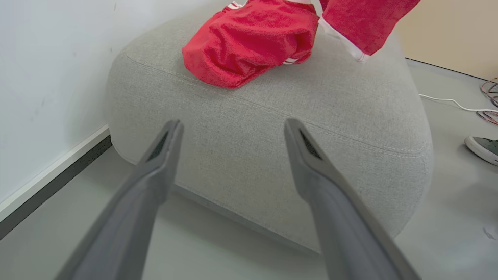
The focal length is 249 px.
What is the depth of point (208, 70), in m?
0.350
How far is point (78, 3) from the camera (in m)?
0.459
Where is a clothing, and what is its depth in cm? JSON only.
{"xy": [251, 41], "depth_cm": 34.3}
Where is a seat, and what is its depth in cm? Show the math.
Pixel: (268, 143)
Endpoints: (111, 68), (432, 166)
Apparent span = √((432 - 111)² + (166 - 68)²) = 336 px
True span ≈ 52.3 cm
Distance from the camera = focal length · true span / apparent span = 249 · 52.3 / 336 = 38.8 cm
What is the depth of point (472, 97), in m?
1.194
